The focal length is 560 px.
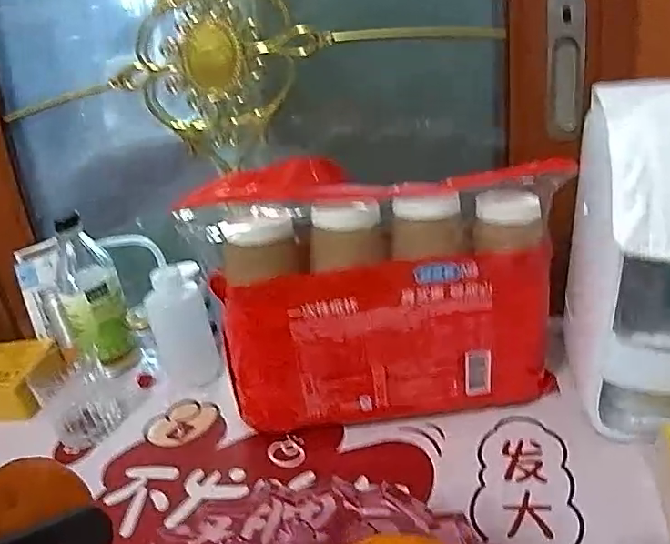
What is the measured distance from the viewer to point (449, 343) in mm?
456

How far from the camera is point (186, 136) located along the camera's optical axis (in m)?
0.617

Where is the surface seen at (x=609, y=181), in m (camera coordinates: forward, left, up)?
(0.335, -0.176, 0.069)

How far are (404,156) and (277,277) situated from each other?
0.758 ft

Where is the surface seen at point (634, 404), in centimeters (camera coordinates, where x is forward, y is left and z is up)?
(40.3, -24.8, -9.9)

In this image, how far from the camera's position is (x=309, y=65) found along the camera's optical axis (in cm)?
55.4

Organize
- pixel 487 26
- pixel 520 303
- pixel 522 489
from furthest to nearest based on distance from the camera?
pixel 487 26 > pixel 520 303 > pixel 522 489

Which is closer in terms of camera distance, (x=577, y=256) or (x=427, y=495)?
(x=427, y=495)

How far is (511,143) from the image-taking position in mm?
538

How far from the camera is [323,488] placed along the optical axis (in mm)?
343

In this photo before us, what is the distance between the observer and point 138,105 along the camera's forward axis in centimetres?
61.3

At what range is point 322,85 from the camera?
564 mm

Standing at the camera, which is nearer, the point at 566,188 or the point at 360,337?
the point at 360,337

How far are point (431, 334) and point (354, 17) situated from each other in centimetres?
33.0

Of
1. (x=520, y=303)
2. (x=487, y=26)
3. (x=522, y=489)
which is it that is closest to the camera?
(x=522, y=489)

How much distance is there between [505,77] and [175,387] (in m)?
0.471

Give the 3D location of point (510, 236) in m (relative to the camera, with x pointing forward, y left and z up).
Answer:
(0.435, -0.139, 0.033)

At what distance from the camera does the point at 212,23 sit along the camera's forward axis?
1.796 feet

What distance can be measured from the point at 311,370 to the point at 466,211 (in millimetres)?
184

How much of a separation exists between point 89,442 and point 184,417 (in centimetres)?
10.6

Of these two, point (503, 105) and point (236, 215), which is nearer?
point (236, 215)

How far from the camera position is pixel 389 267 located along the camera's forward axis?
432mm

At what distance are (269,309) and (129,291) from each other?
0.933 feet
